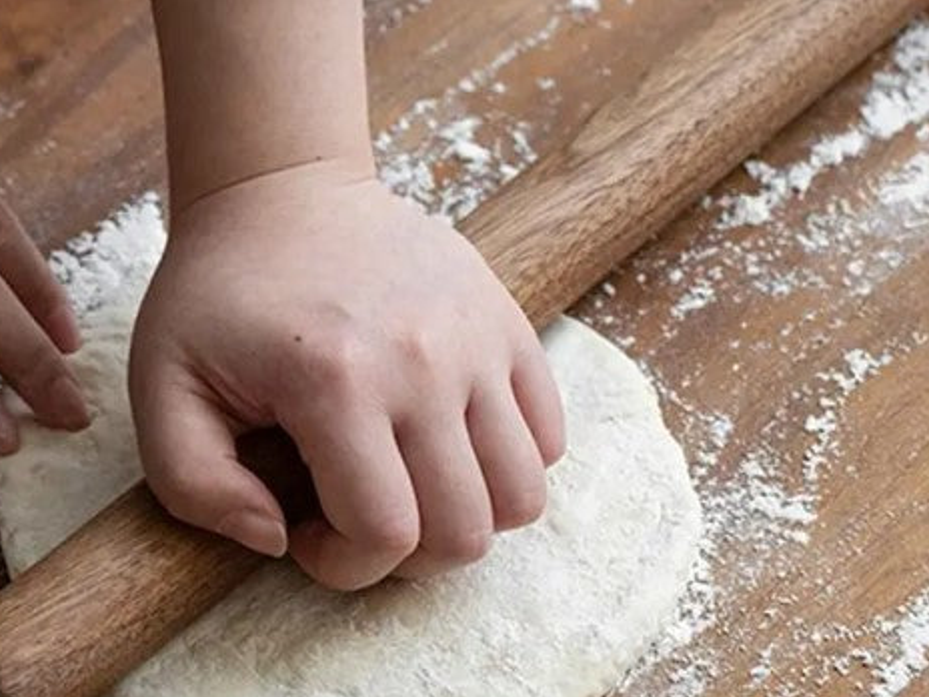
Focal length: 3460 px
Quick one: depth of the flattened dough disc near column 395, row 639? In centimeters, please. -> 85.0 centimeters
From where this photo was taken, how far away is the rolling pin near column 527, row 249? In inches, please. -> 35.0 inches
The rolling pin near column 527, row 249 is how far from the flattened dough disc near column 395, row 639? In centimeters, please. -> 11.0 centimeters
